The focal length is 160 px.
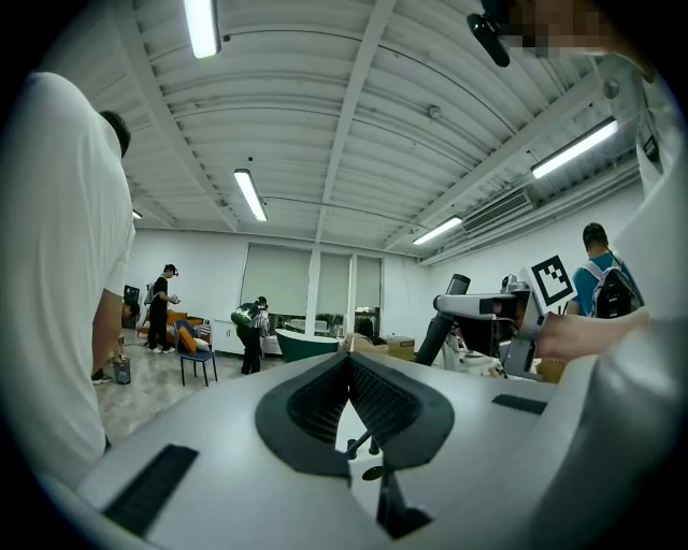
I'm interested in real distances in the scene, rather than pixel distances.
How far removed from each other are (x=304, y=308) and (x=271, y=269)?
1187mm

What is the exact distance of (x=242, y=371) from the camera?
77.88 inches

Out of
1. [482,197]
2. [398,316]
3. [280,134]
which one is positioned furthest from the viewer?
[398,316]

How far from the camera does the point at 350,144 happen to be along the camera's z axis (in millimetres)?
1438

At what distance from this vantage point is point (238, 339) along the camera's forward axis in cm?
255.1

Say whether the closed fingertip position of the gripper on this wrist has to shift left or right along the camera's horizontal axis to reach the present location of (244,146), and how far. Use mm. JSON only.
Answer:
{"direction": "left", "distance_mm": 1148}

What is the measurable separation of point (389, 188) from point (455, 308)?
2.35 m

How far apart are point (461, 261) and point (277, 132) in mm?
4131

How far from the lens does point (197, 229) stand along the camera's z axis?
2.86 metres

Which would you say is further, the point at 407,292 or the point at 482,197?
the point at 407,292

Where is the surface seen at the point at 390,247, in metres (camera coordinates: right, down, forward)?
(1.047, -0.645, 3.676)

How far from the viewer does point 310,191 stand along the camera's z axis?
2257 mm

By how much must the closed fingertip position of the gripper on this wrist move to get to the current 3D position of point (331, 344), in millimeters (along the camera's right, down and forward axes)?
(-266, 1214, 2721)

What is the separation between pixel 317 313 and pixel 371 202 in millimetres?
2569

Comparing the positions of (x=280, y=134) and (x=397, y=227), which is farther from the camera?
(x=397, y=227)

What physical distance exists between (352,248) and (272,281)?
2.05 metres

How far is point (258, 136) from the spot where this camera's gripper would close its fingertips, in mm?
2120

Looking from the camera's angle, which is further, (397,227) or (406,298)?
(406,298)

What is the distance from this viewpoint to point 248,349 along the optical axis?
2.00 metres

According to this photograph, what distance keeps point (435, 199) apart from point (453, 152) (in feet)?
2.96

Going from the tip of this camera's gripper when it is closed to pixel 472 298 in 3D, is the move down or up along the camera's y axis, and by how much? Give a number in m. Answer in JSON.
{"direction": "up", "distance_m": 0.025}

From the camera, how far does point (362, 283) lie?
156.02 inches

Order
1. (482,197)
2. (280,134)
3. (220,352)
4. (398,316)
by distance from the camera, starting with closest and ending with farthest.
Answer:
(280,134), (482,197), (220,352), (398,316)

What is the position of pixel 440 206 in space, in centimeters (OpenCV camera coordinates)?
(141.8, -103.1, 213.7)

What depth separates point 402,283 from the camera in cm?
413.4

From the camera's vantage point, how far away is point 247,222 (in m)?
3.16

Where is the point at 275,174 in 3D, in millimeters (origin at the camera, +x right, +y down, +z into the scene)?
(-937, -1352, 1874)
